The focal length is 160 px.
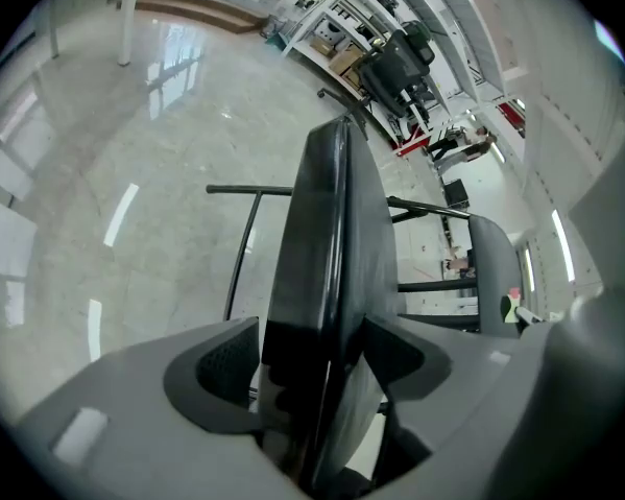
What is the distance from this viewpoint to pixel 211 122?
0.528 metres

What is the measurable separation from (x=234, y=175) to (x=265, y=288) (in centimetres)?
48.9

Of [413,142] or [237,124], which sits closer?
[237,124]

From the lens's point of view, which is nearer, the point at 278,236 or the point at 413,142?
the point at 278,236

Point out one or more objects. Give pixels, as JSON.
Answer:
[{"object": "thick seat", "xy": [333, 239]}]

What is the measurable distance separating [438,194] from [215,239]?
4.984m

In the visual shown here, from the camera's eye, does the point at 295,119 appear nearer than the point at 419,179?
Yes

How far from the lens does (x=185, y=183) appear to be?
462 millimetres

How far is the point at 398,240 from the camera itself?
57.39 inches

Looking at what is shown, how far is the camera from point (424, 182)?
304.6 centimetres

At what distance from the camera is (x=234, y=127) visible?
59.8cm

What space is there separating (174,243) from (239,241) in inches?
9.09

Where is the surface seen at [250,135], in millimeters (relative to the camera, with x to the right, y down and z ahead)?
(-310, -574, 651)

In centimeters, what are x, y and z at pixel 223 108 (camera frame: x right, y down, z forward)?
(-45.5, -72.0, 56.6)

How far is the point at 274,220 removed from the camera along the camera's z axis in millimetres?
678

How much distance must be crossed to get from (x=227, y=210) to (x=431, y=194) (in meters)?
4.562

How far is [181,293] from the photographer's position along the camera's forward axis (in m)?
0.422

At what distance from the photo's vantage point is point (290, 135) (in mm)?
812
